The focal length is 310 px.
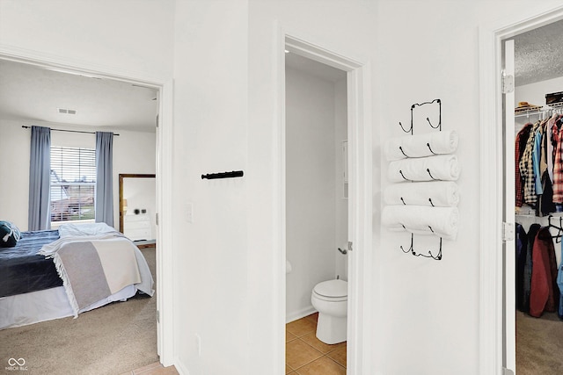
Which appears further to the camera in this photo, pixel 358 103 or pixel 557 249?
pixel 557 249

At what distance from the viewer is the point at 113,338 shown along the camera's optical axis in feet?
8.77

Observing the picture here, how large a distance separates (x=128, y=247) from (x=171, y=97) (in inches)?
91.5

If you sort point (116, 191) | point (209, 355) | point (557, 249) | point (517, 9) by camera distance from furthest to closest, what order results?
point (116, 191), point (557, 249), point (209, 355), point (517, 9)

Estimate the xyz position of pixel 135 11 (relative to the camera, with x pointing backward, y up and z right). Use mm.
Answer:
(-1996, 1140, -949)

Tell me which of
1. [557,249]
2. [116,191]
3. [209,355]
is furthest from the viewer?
[116,191]

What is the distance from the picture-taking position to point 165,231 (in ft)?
7.07

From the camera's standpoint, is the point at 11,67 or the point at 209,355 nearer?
the point at 209,355

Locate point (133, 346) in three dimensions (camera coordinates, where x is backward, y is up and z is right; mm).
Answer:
(-2520, -1302, -1212)

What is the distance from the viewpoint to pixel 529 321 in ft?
9.57

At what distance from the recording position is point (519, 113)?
3.18 meters

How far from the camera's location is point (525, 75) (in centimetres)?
318

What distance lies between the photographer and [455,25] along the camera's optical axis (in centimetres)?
158

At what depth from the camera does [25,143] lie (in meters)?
5.64

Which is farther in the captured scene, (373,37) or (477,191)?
(373,37)

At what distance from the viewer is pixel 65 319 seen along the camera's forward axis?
10.3 feet

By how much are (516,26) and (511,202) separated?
80 centimetres

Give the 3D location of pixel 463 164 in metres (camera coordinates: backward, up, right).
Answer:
(-1.54, 0.11, 0.91)

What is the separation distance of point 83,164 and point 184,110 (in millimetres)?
5484

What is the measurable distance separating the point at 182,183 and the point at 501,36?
1919 mm

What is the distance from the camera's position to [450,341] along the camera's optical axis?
1578 mm

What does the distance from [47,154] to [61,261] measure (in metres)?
3.56

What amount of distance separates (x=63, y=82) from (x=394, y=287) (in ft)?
13.8
